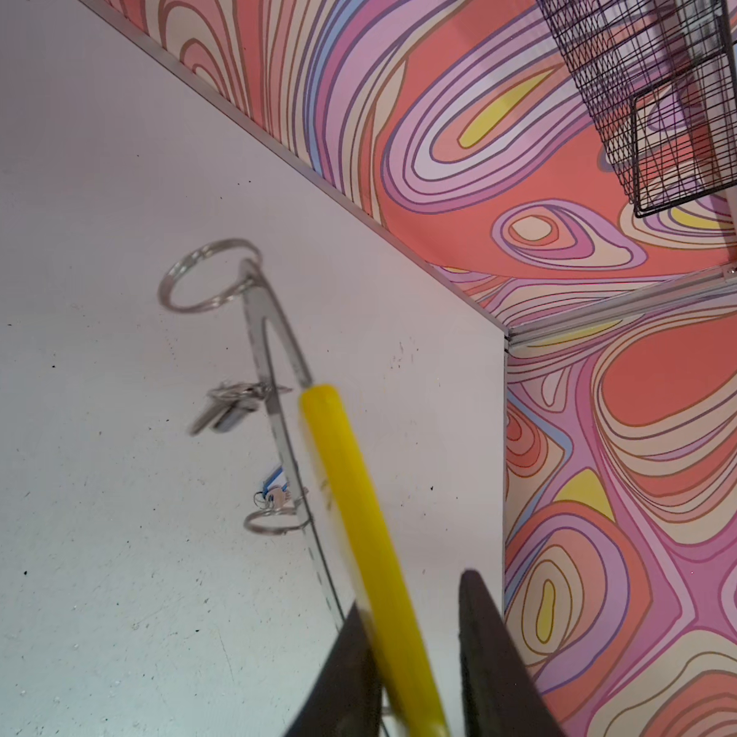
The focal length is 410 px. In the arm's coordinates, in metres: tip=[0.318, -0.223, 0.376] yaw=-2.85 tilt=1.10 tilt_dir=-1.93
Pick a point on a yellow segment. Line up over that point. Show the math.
Yellow segment: at (384, 602)
Going straight down, the gripper lands at: (52, 540)
Offset right in the picture ≈ -0.027 m (measured in the arm's xy plane; from this camera angle, the point appears right of the landing spot)
Offset up in the picture ≈ 0.005 m (measured in the arm's xy plane; from this camera angle, the point appears below the landing spot)
Picture right, in the arm's axes = (cos(yaw), sin(yaw)) = (cos(-2.85), sin(-2.85)) = (-0.958, -0.287)
Picture up, in the arm's axes = (-sin(yaw), cos(yaw)) = (0.287, -0.958)
Move = offset right × picture right + offset up × picture up = -0.027 × (-0.958, -0.287) + 0.005 × (0.287, -0.958) = (0.027, 0.003) m
New position = tip + move = (0.318, -0.223) + (0.027, 0.003) = (0.345, -0.220) m
Length of the move = √(0.027² + 0.003²) = 0.027 m
Lined up already (within 0.02 m)? 0.027 ≥ 0.02, so no
